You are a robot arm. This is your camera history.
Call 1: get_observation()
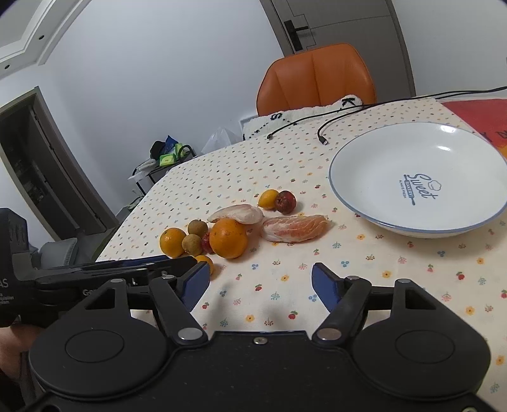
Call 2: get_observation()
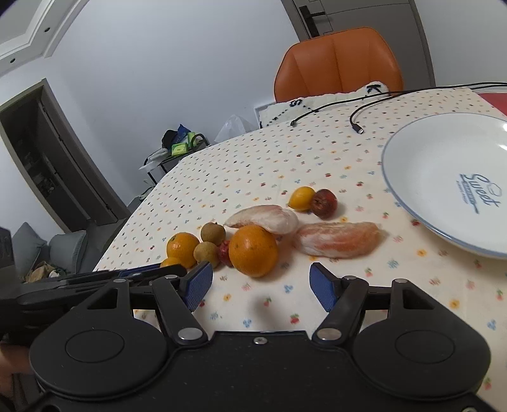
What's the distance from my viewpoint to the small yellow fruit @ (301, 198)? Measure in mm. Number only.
230
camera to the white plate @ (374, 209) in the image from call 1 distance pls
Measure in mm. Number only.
222
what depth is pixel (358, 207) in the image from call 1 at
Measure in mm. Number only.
211
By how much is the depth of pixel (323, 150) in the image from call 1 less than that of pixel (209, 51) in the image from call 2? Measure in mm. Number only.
1053
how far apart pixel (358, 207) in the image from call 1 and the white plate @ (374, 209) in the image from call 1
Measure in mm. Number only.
26
